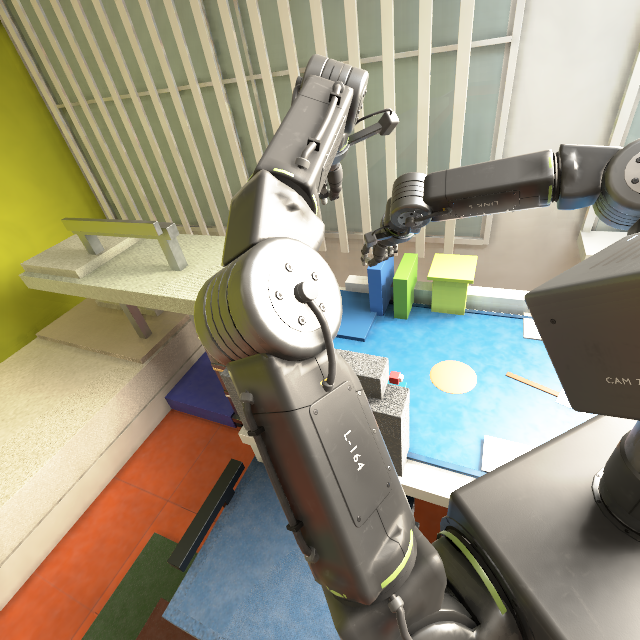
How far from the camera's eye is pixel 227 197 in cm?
237.9

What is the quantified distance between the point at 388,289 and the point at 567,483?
4.603ft

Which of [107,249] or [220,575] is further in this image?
[107,249]

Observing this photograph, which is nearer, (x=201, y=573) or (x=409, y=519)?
(x=409, y=519)

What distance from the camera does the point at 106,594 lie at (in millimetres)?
1638

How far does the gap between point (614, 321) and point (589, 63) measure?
184.4 centimetres

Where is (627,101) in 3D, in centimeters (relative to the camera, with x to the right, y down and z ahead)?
(120.6, -85.7, 142.5)

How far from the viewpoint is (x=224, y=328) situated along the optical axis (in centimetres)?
26.1

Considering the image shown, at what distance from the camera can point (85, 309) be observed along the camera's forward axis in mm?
2788

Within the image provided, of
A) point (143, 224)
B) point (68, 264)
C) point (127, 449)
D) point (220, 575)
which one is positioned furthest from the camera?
point (127, 449)

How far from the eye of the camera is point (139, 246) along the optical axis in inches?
83.46

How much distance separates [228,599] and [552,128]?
7.191 ft

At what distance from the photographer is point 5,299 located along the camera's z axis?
258.6 cm

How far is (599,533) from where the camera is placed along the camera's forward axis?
0.291 meters

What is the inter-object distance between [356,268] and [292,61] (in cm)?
122.4

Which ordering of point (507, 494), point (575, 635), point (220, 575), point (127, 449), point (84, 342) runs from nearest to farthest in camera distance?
point (575, 635), point (507, 494), point (220, 575), point (127, 449), point (84, 342)

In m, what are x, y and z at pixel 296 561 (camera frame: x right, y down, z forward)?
(-0.073, 0.750, 1.128)

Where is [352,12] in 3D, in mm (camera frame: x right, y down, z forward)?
(137, -1293, 1527)

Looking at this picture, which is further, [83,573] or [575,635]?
[83,573]

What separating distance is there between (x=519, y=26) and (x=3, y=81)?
308.1 centimetres

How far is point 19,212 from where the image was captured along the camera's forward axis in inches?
102.09

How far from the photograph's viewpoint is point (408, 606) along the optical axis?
271 millimetres

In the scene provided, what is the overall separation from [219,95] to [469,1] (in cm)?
126.2
